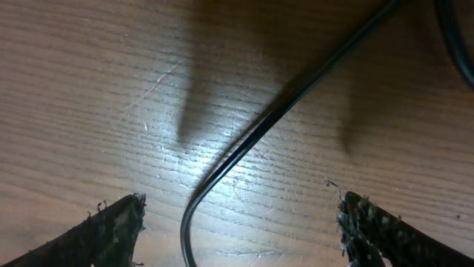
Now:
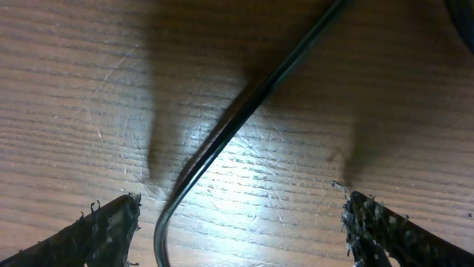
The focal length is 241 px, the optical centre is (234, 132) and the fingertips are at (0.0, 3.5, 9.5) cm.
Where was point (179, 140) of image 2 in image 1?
[214, 136]
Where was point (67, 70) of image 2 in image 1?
[127, 71]
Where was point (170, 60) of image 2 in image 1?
[215, 69]
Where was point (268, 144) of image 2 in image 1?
[289, 145]
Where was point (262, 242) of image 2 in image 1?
[275, 230]
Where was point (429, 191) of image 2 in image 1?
[424, 193]
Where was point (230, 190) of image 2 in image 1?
[252, 182]
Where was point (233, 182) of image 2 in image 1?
[256, 175]
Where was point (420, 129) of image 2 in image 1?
[419, 139]
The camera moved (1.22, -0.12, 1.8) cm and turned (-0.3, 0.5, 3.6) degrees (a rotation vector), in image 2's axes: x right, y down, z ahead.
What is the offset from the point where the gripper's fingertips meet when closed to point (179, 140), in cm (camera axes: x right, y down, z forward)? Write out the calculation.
Same point in image 1: (214, 136)
Lens distortion: small
With the camera's turn undone = (214, 136) rotated by (0.3, -0.5, -3.6) degrees = (212, 136)
Disparity in x = 212 − 179 = 33 px
Pixels from centre = 212 − 234 = -22 px
Depth = (focal length × move right − pixels from centre × move ahead) / disparity = (241 × 1.22 − (-22) × 1.8) / 33 = (294.02 − (-39.6)) / 33 = 333.62 / 33 = 10.1 cm
Right of the camera = (x − centre x) × depth / focal length = (179 − 234) × 10.1 / 241 = -2.3 cm
Down from the camera = (y − centre y) × depth / focal length = (140 − 132) × 10.1 / 241 = 0.3 cm
From the fingertips = (right, down, depth) − fingertips = (-2.3, 0.3, 10.1) − (0.0, 3.5, 9.5) = (-2.3, -3.2, 0.6) cm
Between the fingers? no
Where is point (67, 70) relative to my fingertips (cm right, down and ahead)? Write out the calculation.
Same point in image 1: (127, 71)
Lens distortion: small
With the camera's turn undone = (127, 71) rotated by (0.3, -0.5, -3.6) degrees = (121, 76)
Disparity in x = 121 − 67 = 54 px
Pixels from centre = 121 − 234 = -113 px
Depth = (focal length × move right − pixels from centre × move ahead) / disparity = (241 × 1.22 − (-113) × 1.8) / 54 = (294.02 − (-203.4)) / 54 = 497.42 / 54 = 9.2 cm
Right of the camera = (x − centre x) × depth / focal length = (67 − 234) × 9.2 / 241 = -6.4 cm
Down from the camera = (y − centre y) × depth / focal length = (70 − 132) × 9.2 / 241 = -2.4 cm
From the fingertips = (right, down, depth) − fingertips = (-6.4, -2.4, 9.2) − (0.0, 3.5, 9.5) = (-6.4, -5.9, -0.3) cm
Between the fingers? no
